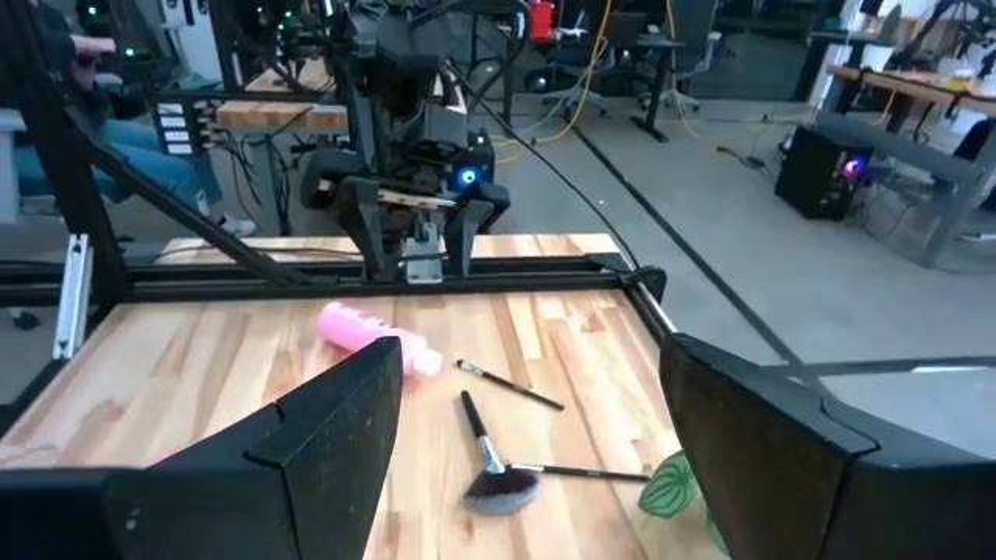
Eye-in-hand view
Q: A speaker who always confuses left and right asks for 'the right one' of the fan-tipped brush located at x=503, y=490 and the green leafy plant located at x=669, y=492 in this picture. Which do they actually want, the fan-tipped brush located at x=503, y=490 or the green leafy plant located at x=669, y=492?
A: the fan-tipped brush
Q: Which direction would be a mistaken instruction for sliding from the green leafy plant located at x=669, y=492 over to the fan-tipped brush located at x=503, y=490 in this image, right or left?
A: right
